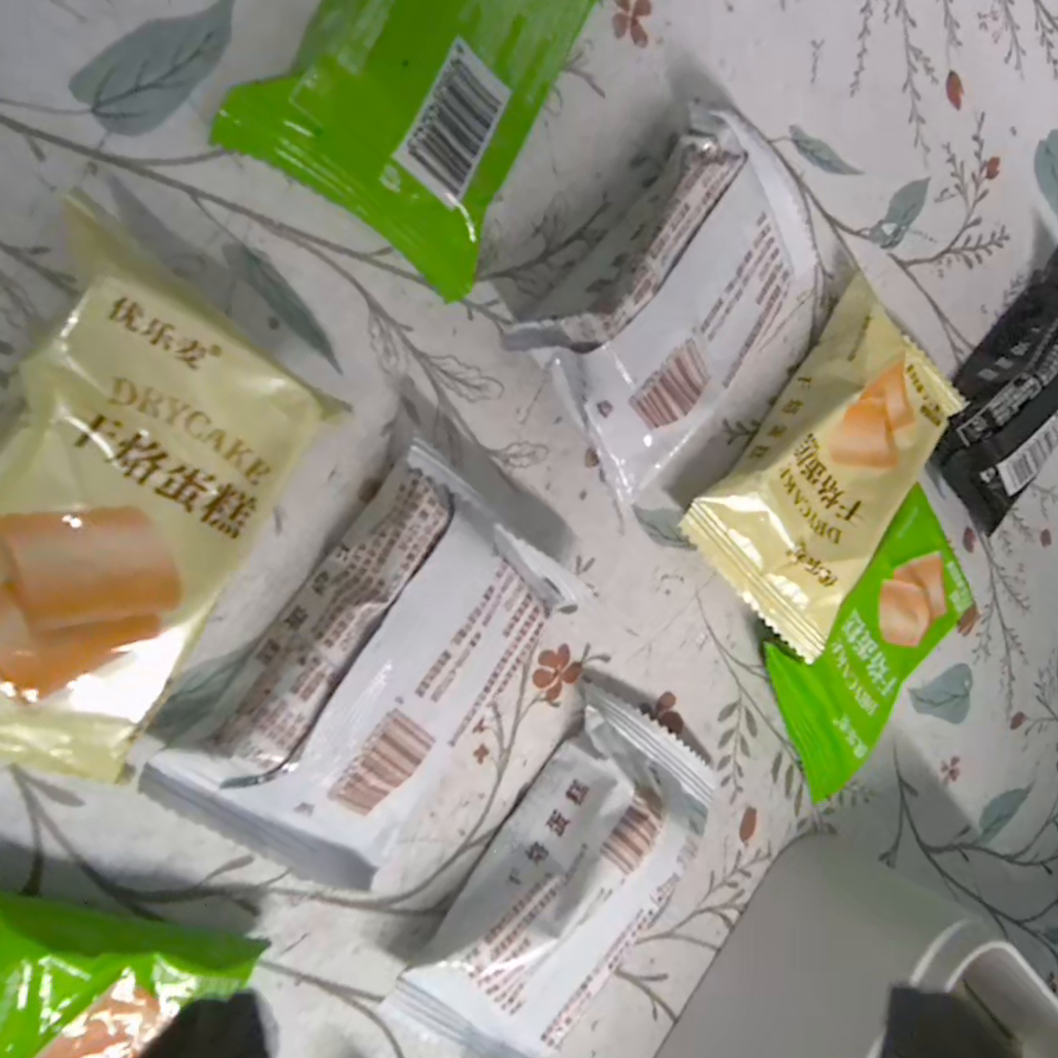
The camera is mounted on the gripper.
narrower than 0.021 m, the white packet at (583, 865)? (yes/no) no
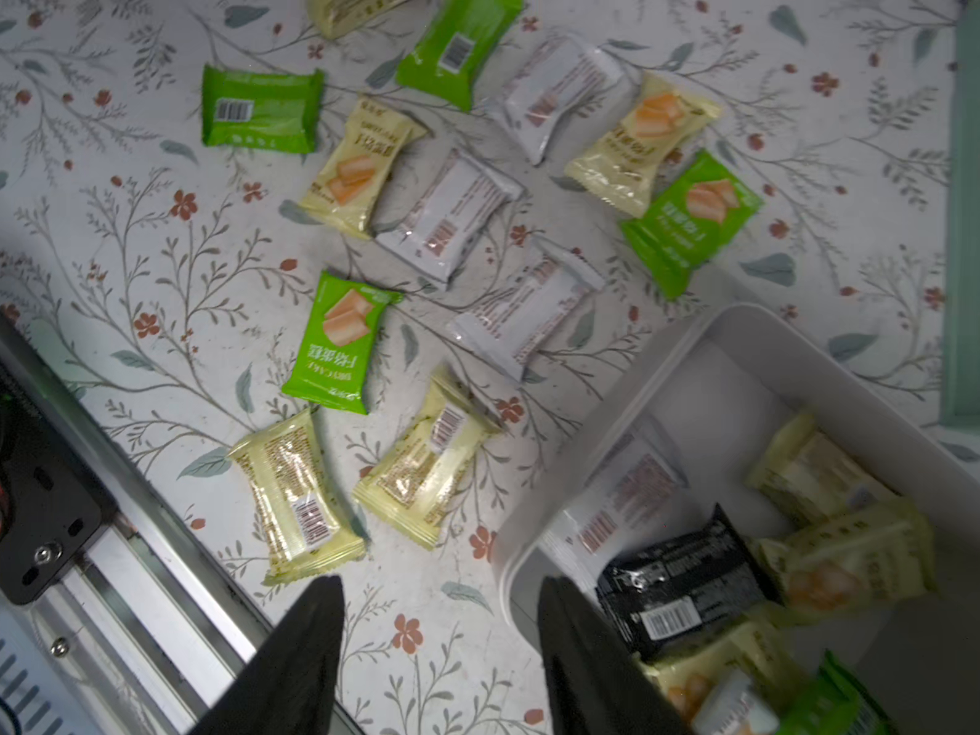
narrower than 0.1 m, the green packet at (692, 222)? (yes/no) yes
